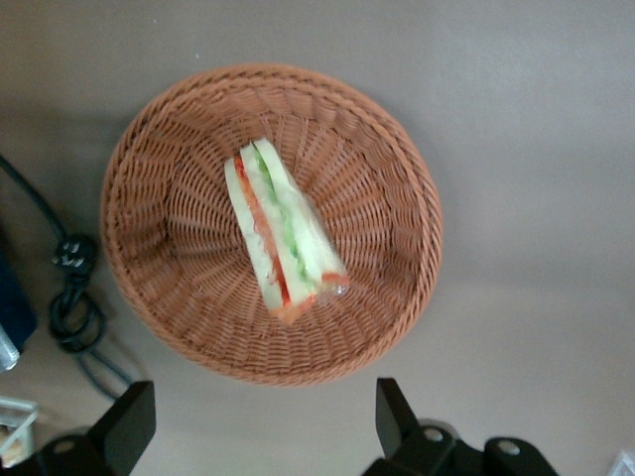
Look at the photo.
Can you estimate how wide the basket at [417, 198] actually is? 29.0 cm
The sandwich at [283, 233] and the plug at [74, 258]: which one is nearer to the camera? The sandwich
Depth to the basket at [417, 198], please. 30.7 cm
